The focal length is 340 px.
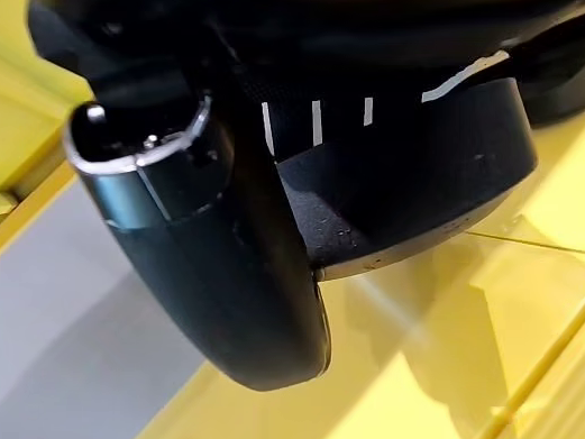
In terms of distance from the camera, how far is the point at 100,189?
0.177 feet

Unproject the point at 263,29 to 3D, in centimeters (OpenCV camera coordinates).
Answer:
(-0.5, -3.0, 5.4)

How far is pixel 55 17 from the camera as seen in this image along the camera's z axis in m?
0.054

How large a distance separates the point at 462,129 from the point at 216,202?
0.213 ft

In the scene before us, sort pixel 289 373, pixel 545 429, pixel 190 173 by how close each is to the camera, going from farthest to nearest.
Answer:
pixel 545 429
pixel 289 373
pixel 190 173

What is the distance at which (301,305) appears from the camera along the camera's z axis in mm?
69

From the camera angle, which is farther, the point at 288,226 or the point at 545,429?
the point at 545,429

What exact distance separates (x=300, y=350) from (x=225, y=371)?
0.055ft

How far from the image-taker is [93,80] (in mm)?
58

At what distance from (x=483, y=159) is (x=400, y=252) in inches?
1.22

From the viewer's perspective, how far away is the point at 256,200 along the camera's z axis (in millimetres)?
60

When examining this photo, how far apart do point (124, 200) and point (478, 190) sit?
0.252 feet

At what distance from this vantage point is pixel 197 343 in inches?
2.78

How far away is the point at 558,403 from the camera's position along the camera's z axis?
0.169 metres

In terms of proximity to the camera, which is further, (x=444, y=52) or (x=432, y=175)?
(x=432, y=175)

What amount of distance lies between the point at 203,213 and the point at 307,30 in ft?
0.111

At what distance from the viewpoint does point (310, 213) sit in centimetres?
8.4

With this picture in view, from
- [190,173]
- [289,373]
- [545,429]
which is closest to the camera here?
[190,173]

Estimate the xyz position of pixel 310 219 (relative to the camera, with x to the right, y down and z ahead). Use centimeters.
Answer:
(0.5, 0.0, 8.4)

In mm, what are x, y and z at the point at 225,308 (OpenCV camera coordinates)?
(-12, 16, 63)

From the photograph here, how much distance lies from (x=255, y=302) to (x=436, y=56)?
5.6 cm

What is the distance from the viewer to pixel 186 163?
0.052 m

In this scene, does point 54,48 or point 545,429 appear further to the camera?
point 545,429
